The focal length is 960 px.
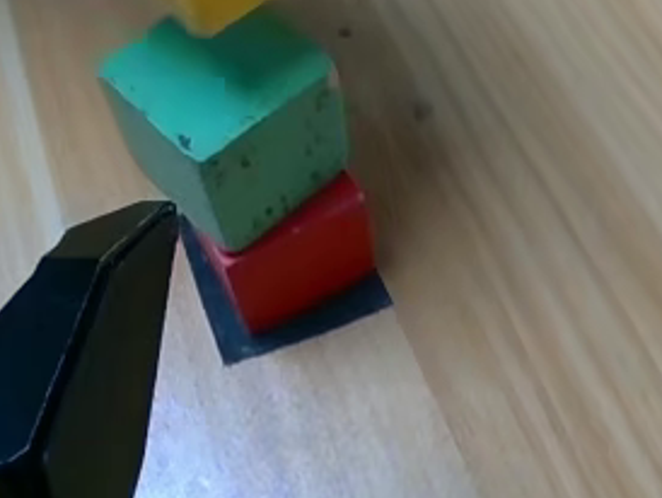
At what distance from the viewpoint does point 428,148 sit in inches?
11.55

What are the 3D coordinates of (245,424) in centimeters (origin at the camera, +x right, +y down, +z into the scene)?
(-2.2, 4.6, 25.5)

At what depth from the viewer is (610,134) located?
28.8 cm

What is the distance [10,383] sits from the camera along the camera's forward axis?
0.088m

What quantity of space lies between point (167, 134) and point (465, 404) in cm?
10.6

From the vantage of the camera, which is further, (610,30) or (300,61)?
(610,30)

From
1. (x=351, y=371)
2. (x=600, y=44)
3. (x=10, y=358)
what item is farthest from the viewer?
(x=600, y=44)

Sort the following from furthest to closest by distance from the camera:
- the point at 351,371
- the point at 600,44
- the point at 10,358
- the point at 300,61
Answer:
the point at 600,44 → the point at 351,371 → the point at 300,61 → the point at 10,358

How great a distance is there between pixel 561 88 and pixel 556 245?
0.192ft

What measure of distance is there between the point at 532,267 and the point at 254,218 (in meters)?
0.085

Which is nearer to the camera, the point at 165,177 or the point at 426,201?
the point at 165,177

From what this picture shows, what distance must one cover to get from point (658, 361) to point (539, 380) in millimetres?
32

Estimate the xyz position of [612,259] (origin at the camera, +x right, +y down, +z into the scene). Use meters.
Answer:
(0.080, 0.003, 0.267)

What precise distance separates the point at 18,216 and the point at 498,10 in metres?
0.171

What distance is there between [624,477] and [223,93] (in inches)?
5.30

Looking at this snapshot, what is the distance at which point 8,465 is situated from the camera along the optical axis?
3.16 inches

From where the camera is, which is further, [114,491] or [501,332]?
[501,332]

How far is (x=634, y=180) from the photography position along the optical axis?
10.98 inches

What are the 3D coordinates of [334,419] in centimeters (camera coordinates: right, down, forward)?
(0.1, 4.4, 25.3)

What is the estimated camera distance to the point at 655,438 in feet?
0.785

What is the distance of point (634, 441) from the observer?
9.43 inches

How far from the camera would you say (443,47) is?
12.35 inches

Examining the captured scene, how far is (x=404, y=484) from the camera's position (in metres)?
0.241
